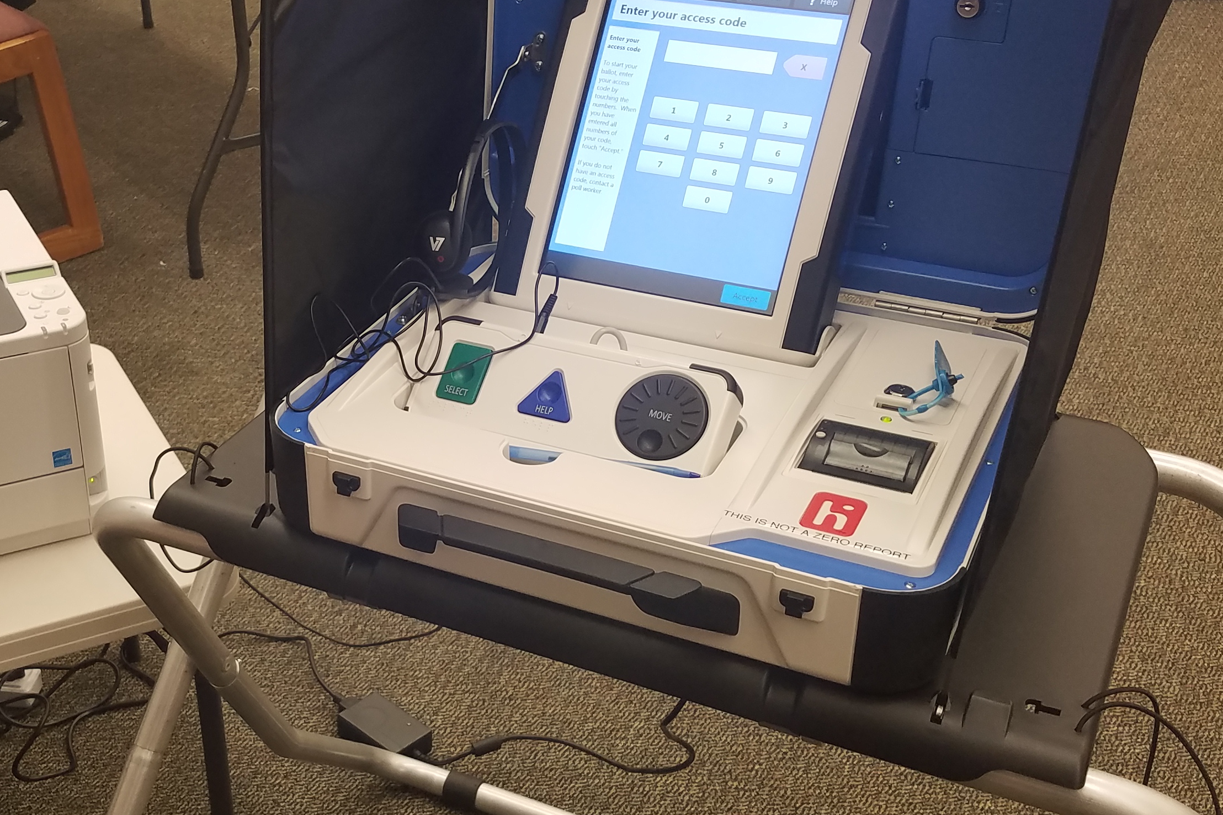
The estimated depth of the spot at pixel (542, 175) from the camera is 6.0 feet.
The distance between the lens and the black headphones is 6.2 feet.
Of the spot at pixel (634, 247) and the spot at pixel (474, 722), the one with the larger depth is the spot at pixel (474, 722).
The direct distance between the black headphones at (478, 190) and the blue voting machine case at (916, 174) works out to 1.2 feet.
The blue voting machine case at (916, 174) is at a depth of 6.0 feet.
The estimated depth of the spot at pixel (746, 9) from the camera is 5.9 feet.
